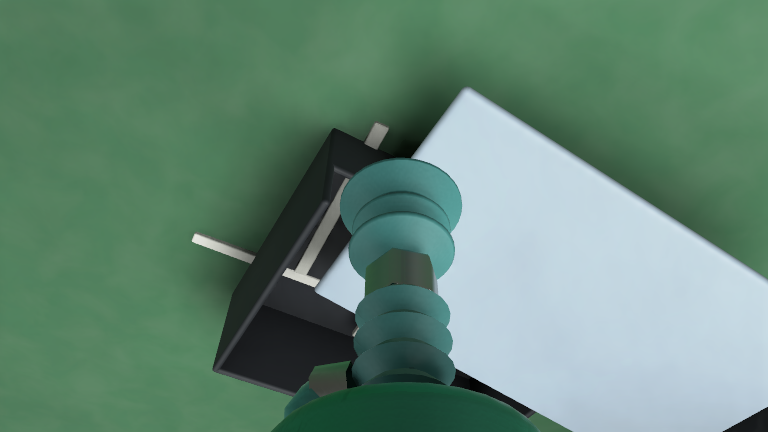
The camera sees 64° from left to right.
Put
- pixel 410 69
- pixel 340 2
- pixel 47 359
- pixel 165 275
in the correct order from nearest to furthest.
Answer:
pixel 340 2, pixel 410 69, pixel 165 275, pixel 47 359

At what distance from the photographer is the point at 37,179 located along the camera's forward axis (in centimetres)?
50.2

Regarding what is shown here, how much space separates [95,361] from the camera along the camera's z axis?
2.183 feet

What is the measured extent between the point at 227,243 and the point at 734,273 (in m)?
0.403

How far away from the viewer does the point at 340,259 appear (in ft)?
1.568

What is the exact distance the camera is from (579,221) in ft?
1.381

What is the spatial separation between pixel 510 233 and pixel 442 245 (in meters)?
0.334

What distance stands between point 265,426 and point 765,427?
1.760ft

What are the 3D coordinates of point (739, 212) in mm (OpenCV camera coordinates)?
(301, -3, 516)

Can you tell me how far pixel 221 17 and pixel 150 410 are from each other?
513 mm

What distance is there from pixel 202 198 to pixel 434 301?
446 millimetres

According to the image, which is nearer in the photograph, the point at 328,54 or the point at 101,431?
the point at 328,54

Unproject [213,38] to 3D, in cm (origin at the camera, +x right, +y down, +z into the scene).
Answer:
(-11.8, -12.2, 42.0)

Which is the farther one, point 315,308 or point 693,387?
point 315,308

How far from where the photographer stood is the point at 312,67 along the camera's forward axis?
0.434 metres

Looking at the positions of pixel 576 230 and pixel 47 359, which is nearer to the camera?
pixel 576 230

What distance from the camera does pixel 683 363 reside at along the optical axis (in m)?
0.481

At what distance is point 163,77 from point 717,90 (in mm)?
401

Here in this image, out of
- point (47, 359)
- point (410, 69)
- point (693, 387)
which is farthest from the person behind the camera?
point (47, 359)

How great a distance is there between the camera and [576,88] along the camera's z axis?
0.442 metres

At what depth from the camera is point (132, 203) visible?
518 millimetres

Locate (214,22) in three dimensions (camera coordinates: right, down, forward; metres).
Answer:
(-0.115, -0.131, 0.413)

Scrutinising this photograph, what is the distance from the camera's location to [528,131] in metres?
0.389
